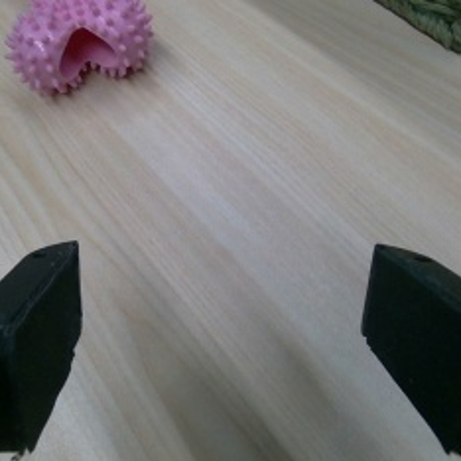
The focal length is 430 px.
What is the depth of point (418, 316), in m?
0.08
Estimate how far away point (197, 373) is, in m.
0.13
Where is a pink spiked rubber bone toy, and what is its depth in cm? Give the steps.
Pixel: (75, 34)
Edges: (10, 47), (146, 47)
Size in the image = 146 - 10 = 136 px
True size: about 5.3 cm
Distance from the camera = focal length * true size / size in the image = 430 * 5.3 / 136 = 16.8 cm
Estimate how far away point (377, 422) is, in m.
0.12
